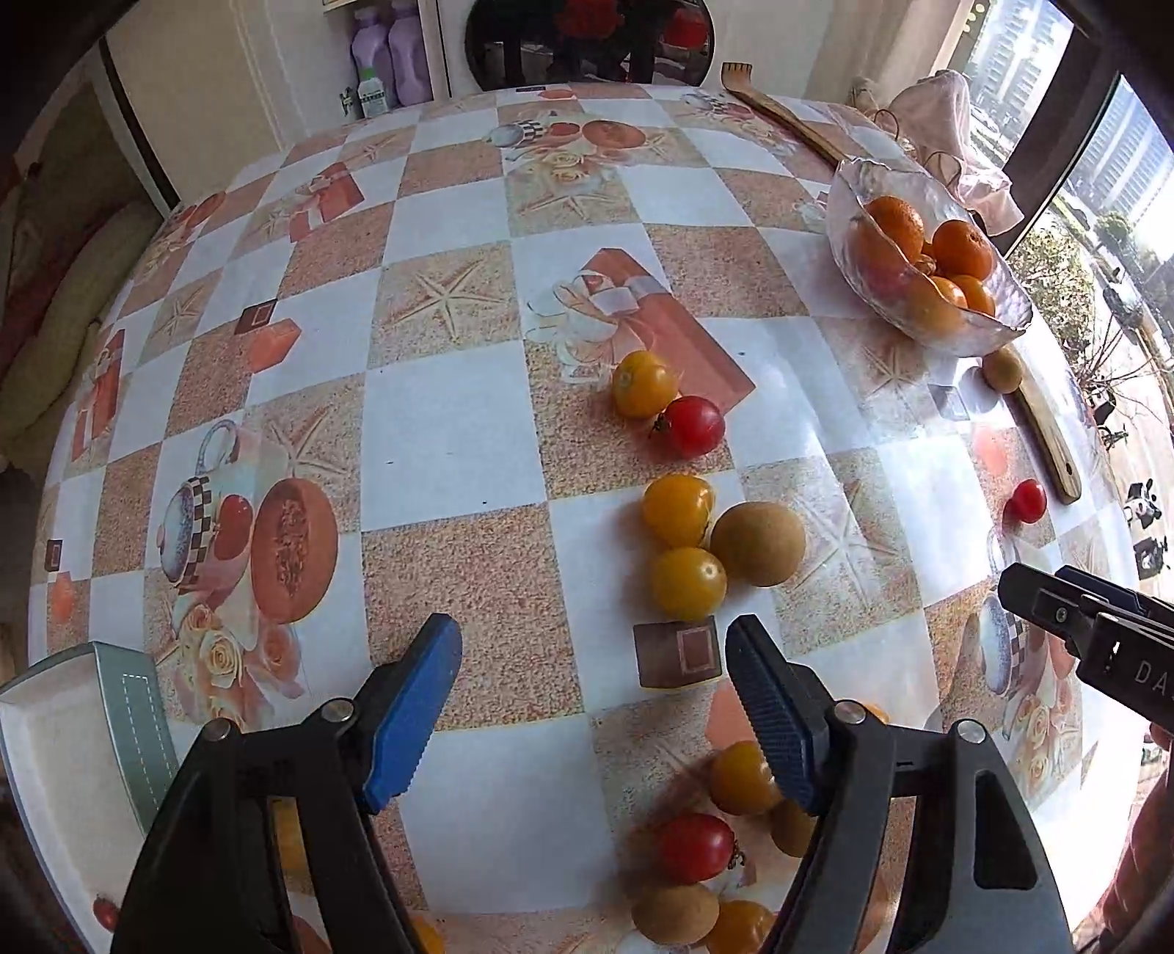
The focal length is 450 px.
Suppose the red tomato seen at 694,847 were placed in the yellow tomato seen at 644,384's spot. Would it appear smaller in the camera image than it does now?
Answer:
yes
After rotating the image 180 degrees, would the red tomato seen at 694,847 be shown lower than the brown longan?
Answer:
no
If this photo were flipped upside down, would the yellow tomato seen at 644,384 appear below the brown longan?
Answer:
yes
